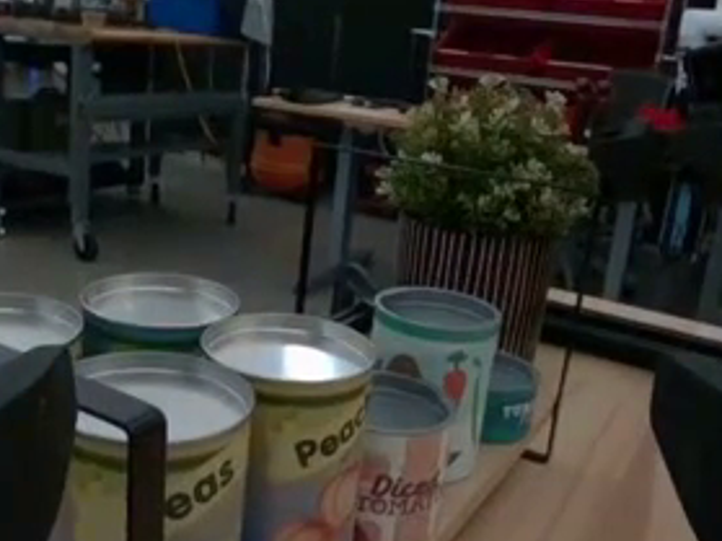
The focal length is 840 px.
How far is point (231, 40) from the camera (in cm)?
393.2
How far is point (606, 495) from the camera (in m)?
0.51
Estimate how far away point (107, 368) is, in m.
0.29
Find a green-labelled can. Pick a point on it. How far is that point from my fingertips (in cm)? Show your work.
Where the fingertips would meet: at (386, 398), depth ≈ 11.0 cm
Green-labelled can: at (151, 309), depth ≈ 35.2 cm
Forward = object depth − fingertip depth = 35.2 − 11.0 = 24.2 cm
Right of the fingertips ≈ -7.6 cm
Down from the fingertips ≈ 0.5 cm
Total distance = √(forward² + right² + down²) = √(24.2² + (-7.6)² + 0.5²) = 25.4 cm
